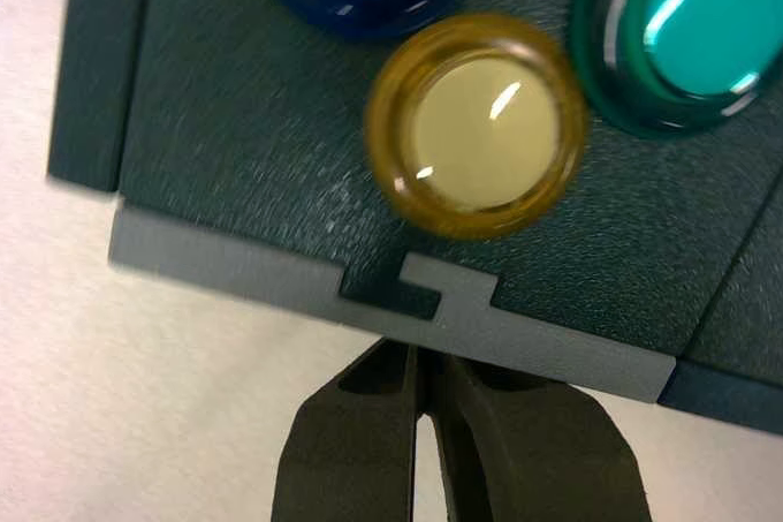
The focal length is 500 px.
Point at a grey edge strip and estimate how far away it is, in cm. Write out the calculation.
Position in the image: (248, 270)
Edges: (115, 219), (675, 368)
Span in pixels = sqrt((675 - 115)**2 + (368 - 219)**2) = 579 px
Physical span ~ 9.9 cm
Distance from the camera = focal length * physical span / span in pixels = 500 * 9.9 / 579 = 8.5 cm
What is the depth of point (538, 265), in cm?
8.3
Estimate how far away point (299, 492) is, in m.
0.069
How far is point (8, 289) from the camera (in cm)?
16.7
